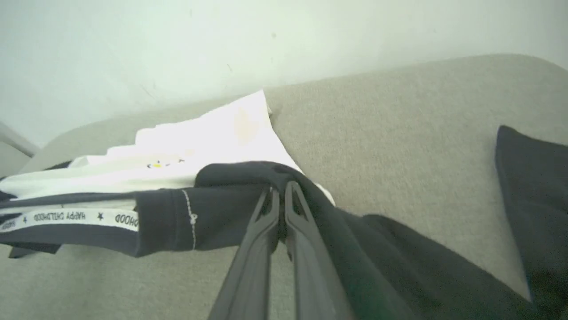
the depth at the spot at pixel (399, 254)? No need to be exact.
The spot at pixel (399, 254) sits about 16 cm away.

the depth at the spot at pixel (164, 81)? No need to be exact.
The spot at pixel (164, 81) sits about 55 cm away.

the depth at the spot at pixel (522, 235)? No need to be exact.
The spot at pixel (522, 235) sits about 15 cm away.

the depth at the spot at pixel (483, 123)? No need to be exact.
The spot at pixel (483, 123) sits about 23 cm away.

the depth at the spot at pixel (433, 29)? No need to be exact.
The spot at pixel (433, 29) sits about 41 cm away.

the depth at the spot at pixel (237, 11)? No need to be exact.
The spot at pixel (237, 11) sits about 42 cm away.

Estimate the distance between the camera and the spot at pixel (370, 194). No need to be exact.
That's 21 cm.

